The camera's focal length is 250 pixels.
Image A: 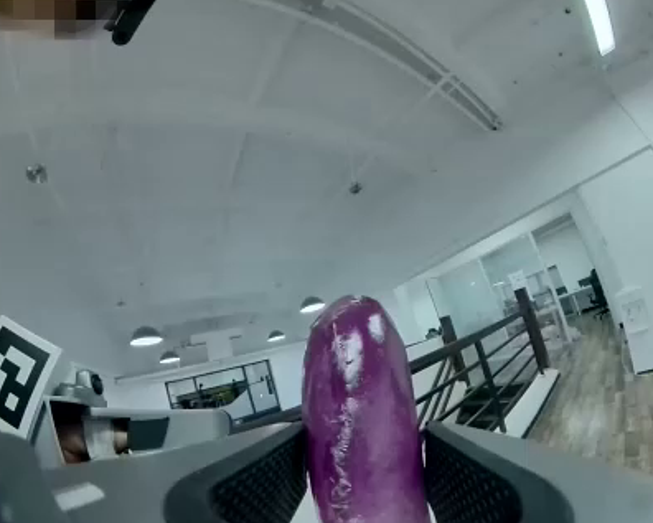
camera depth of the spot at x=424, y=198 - 4.1 m
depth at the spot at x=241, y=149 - 3.0 m
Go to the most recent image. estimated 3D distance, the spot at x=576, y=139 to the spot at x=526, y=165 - 0.7 m
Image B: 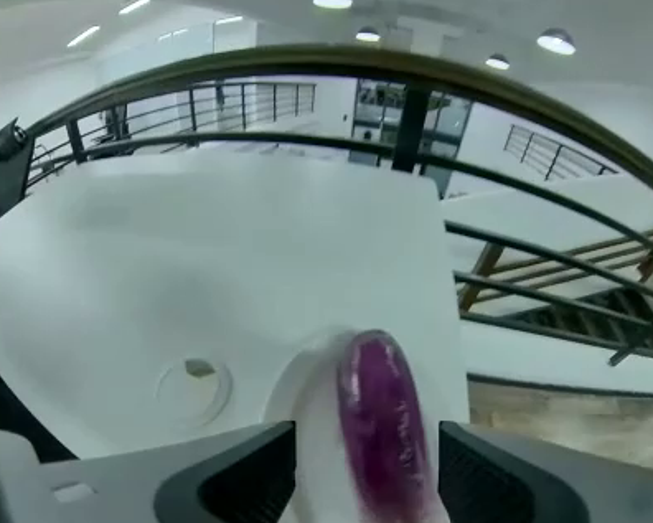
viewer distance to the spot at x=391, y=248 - 0.3 m
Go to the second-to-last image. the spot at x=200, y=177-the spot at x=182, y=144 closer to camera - the spot at x=182, y=144
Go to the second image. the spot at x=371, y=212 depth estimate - 0.4 m
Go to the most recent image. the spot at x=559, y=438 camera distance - 0.6 m
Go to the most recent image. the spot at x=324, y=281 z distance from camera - 0.3 m
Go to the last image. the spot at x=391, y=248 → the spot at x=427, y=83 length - 0.5 m
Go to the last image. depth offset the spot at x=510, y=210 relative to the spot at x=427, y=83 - 1.4 m
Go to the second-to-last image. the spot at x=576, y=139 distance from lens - 2.0 m
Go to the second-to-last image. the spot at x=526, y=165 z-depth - 2.6 m
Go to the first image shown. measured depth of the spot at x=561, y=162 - 2.2 m
